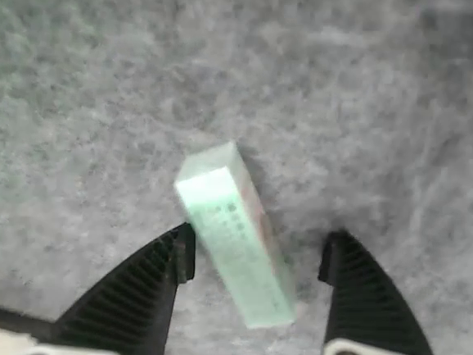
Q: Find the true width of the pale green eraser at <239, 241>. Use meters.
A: Roughly 0.022 meters
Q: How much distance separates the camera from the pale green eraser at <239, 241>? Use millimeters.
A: Roughly 107 millimeters
